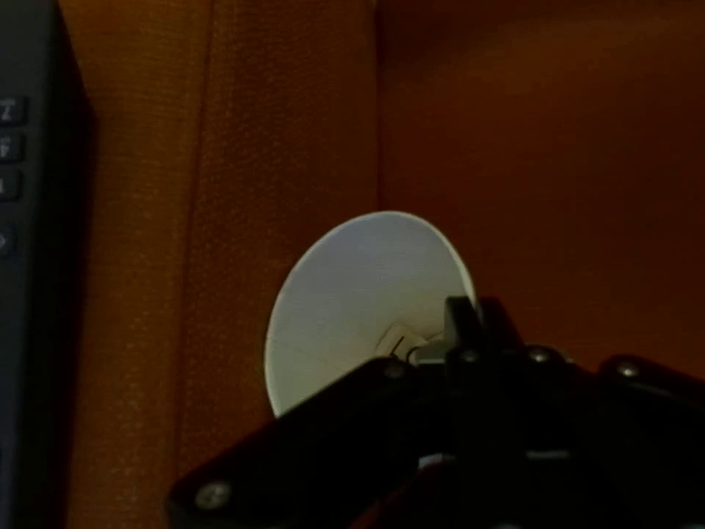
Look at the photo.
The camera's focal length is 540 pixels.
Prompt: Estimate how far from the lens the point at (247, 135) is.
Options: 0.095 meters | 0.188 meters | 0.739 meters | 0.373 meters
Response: 0.188 meters

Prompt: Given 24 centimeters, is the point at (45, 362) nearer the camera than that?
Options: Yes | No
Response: Yes

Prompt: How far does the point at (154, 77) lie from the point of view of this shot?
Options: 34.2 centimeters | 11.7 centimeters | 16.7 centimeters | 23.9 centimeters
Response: 16.7 centimeters

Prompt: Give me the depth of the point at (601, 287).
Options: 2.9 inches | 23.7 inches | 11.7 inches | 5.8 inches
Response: 11.7 inches

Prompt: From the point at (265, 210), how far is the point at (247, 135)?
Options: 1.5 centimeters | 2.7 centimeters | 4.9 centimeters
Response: 2.7 centimeters

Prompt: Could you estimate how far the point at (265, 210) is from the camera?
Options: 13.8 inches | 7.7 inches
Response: 7.7 inches

